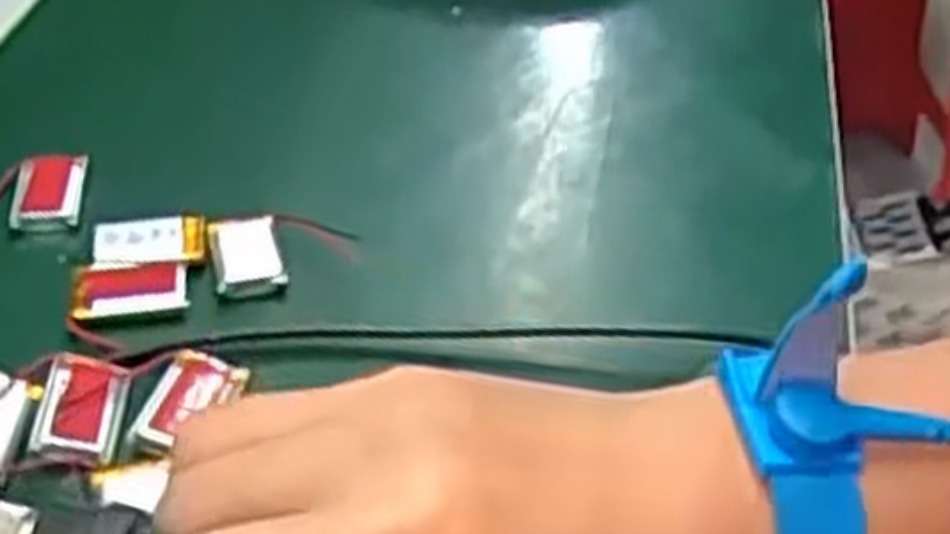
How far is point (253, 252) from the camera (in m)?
0.409
